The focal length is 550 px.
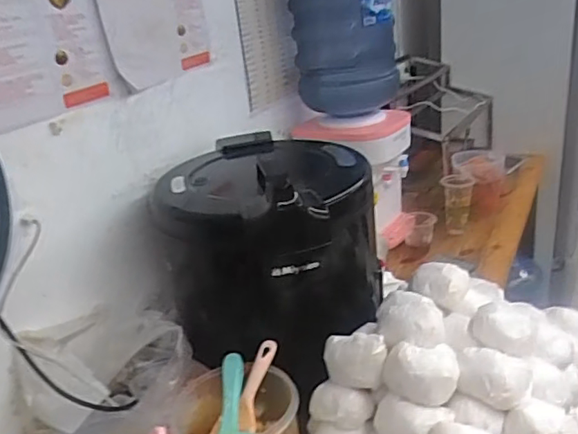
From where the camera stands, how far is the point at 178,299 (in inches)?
37.73

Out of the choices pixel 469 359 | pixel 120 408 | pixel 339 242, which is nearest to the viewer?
pixel 469 359

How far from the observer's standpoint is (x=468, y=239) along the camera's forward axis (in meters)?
1.516

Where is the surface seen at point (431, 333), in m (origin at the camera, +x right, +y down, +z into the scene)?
(0.197, 0.160, 0.746)

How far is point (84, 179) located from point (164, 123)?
21.5 centimetres

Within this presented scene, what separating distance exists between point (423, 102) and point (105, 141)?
1.252 m

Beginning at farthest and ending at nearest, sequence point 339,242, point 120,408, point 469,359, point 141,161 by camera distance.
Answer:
1. point 141,161
2. point 339,242
3. point 120,408
4. point 469,359

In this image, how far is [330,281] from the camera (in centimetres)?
97.4

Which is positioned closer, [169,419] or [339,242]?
[169,419]

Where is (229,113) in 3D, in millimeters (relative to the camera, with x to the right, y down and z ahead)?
(-140, -248, 1327)

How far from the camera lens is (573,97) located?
7.260ft

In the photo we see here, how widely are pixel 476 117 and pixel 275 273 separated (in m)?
1.451

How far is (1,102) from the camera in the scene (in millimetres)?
812

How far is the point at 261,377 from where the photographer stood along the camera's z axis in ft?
2.809

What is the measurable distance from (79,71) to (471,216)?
1096mm

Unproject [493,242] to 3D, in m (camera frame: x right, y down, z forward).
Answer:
(0.557, 0.070, 1.472)

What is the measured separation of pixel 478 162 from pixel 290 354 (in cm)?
89.6

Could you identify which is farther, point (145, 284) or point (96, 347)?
point (145, 284)

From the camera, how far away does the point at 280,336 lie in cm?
100.9

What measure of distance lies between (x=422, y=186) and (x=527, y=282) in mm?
679

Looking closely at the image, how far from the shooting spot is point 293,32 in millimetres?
1479

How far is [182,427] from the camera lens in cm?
85.5

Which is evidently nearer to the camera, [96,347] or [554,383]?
[554,383]
